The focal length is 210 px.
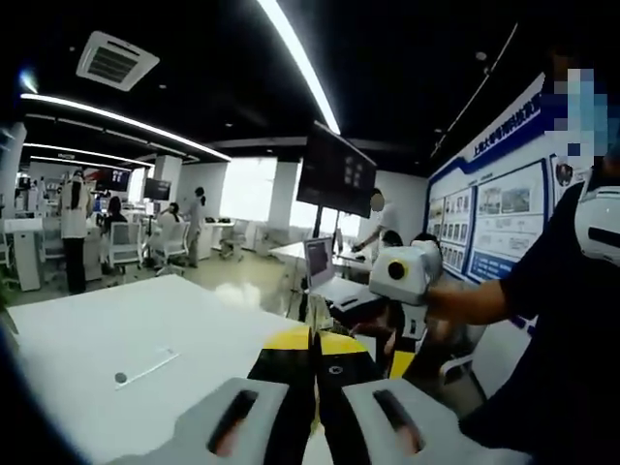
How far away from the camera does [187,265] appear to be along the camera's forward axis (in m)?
3.26

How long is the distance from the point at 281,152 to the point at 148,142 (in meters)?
3.81

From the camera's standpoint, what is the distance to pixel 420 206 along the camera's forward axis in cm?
428.0

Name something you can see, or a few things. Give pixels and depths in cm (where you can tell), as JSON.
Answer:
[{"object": "laptop", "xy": [320, 262], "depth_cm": 105.2}, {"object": "white table", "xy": [116, 334]}, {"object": "dark wall-hung monitor", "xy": [336, 172], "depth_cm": 90.3}, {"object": "square air-conditioning vent", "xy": [116, 60]}]

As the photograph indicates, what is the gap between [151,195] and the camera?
2.60 metres

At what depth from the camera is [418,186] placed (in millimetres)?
4313

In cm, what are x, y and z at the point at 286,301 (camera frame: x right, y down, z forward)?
(-38.2, 93.3, 268.3)

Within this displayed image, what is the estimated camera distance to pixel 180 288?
2.894 ft

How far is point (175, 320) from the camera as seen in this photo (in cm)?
60.6

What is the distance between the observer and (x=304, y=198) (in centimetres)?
79.8

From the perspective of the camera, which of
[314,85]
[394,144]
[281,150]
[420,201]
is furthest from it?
[281,150]

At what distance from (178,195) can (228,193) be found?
6.930 ft

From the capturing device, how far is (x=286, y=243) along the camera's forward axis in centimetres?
488.2

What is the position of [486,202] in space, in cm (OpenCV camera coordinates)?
(184.8, -32.5, 160.4)

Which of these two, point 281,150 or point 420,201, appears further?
point 281,150

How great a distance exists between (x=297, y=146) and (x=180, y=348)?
14.219ft

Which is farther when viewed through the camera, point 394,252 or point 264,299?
point 264,299

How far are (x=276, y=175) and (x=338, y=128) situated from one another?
2.70m
